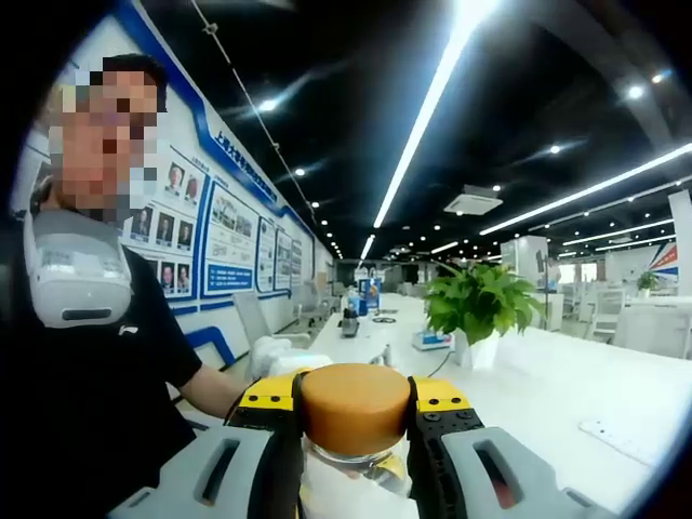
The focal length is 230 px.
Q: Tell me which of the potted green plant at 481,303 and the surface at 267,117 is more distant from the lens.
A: the surface at 267,117
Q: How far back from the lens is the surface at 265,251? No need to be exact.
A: 3.2 metres
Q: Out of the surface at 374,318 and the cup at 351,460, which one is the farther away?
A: the surface at 374,318
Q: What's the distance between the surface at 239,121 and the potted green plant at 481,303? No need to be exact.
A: 2.8 metres
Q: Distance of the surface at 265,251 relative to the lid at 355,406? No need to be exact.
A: 3.4 metres
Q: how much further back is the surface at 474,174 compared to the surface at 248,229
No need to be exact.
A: 0.5 metres
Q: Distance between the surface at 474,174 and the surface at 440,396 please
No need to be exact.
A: 3.8 metres
